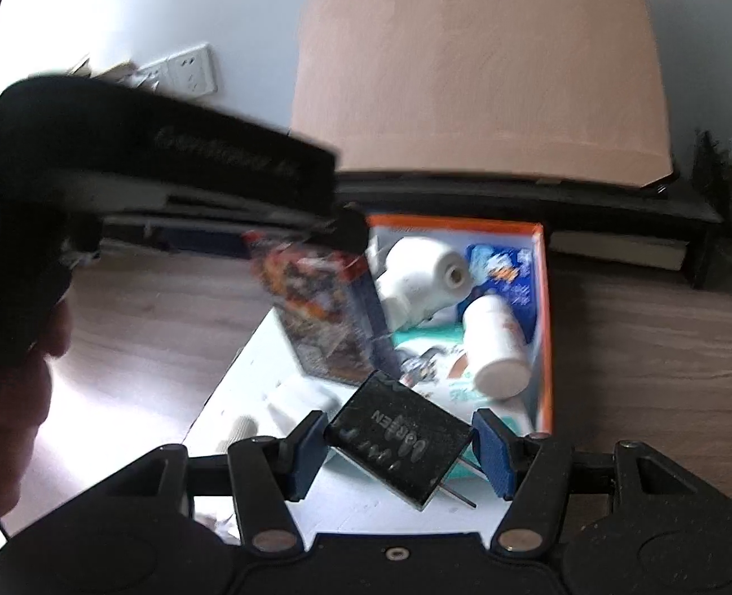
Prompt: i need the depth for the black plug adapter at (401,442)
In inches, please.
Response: I'd say 5.0in.

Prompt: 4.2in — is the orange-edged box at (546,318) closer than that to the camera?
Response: no

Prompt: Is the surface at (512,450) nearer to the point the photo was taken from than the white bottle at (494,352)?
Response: yes

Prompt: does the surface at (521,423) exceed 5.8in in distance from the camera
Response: yes

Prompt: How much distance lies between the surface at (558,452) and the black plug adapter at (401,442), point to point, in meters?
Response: Somewhere around 0.056m.

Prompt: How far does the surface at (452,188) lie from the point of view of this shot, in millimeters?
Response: 360mm or so.

